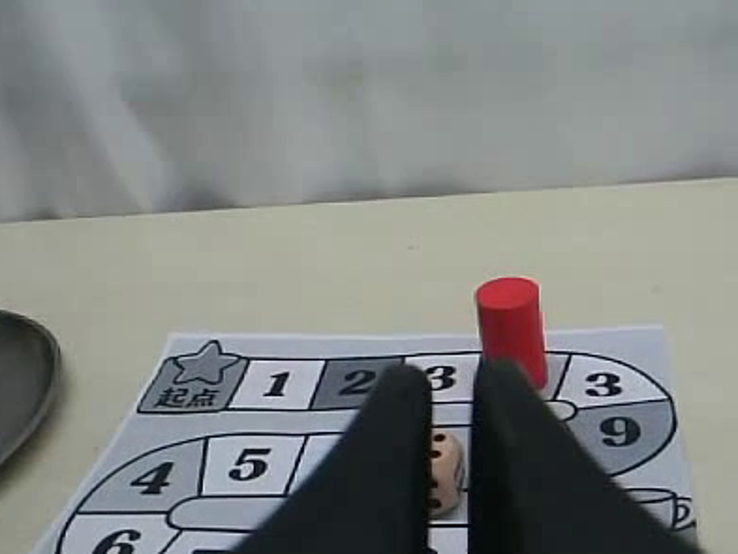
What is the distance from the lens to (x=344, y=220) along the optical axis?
0.719 metres

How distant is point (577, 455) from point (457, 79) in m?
0.622

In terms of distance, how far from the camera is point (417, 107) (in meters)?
0.707

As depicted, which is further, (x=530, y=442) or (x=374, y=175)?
(x=374, y=175)

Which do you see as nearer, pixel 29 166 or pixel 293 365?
pixel 293 365

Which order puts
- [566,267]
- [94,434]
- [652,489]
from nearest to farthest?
1. [652,489]
2. [94,434]
3. [566,267]

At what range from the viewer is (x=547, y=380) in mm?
493

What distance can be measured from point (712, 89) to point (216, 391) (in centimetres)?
41.0

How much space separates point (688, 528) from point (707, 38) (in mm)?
386

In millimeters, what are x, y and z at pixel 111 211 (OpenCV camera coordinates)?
(-219, -57, 804)

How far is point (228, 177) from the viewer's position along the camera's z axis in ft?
2.520

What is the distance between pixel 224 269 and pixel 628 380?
31.1cm

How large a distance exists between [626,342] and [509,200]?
8.66 inches

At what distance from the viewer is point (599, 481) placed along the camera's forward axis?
8.7cm

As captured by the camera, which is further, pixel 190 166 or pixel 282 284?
pixel 190 166

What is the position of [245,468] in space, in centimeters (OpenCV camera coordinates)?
(-6.1, 9.4, 47.2)

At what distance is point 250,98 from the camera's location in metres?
0.728

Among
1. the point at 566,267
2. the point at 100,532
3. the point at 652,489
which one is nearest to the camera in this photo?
the point at 652,489

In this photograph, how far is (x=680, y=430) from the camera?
1.457ft

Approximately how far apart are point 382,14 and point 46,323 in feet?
1.052

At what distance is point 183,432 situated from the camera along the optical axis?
50.7 cm

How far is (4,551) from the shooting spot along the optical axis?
1.470ft

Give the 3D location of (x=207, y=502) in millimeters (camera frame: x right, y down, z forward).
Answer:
(-76, 106, 455)
